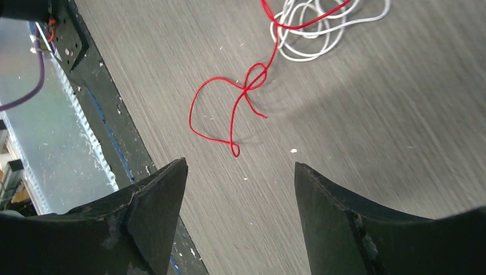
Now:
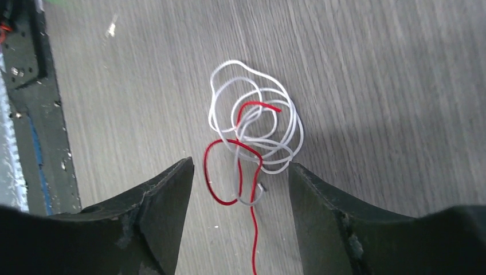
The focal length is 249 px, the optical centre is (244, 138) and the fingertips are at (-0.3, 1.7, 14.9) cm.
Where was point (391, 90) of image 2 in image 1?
out of view
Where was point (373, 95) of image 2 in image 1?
out of view
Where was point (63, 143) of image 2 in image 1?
[113, 92]
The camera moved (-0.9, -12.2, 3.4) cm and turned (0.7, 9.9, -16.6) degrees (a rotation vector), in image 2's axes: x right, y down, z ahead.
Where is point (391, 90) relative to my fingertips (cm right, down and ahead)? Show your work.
Match in image 1: out of view, so can't triangulate
Depth ~ 13.4 cm
Right of the camera = (x - centre x) * depth / focal length = (391 - 244) * 13.4 / 249 = 7.9 cm
Down from the camera = (y - centre y) * depth / focal length = (90 - 138) * 13.4 / 249 = -2.6 cm
From the fingertips = (right, down, depth) - fingertips = (7.9, -2.6, 13.4) - (-0.3, 1.7, 14.9) = (8.2, -4.3, -1.5) cm
Between the fingers? no
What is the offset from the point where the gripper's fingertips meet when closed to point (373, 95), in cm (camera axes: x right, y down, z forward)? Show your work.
Match in image 1: out of view, so can't triangulate
Depth ~ 13.7 cm
Right of the camera = (x - centre x) * depth / focal length = (373 - 244) * 13.7 / 249 = 7.1 cm
Down from the camera = (y - centre y) * depth / focal length = (95 - 138) * 13.7 / 249 = -2.4 cm
From the fingertips = (right, down, depth) - fingertips = (7.1, -2.4, 13.7) - (-0.3, 1.7, 14.9) = (7.4, -4.1, -1.2) cm
Between the fingers? no
